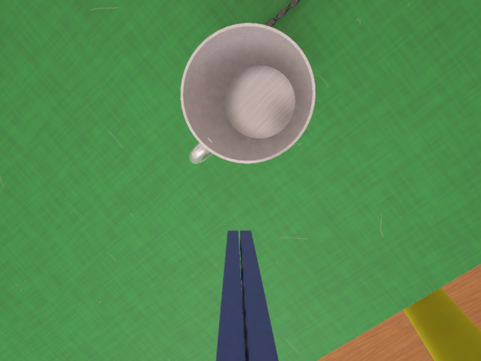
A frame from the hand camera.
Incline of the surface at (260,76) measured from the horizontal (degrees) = 0
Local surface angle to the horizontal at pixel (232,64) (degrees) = 85
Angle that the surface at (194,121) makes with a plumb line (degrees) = 0
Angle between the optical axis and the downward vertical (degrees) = 14
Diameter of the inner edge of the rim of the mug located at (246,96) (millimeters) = 88
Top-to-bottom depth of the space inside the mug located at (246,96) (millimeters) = 120
